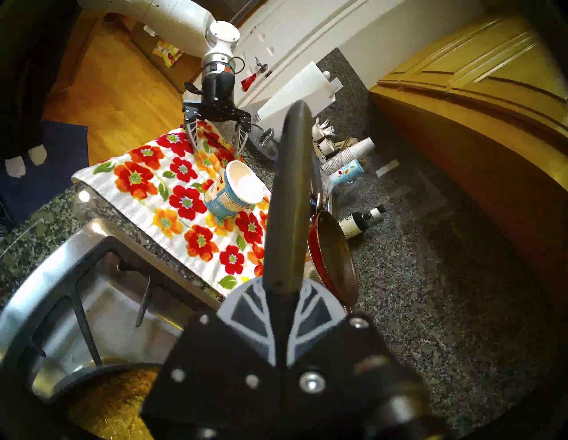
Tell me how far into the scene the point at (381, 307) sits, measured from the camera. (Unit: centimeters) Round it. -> about 52 cm
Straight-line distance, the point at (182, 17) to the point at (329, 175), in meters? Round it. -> about 0.83 m
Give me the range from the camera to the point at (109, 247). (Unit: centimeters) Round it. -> about 22 cm
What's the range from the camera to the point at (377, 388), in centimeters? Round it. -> about 5 cm
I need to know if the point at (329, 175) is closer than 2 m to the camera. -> yes
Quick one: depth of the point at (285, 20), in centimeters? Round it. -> about 138 cm
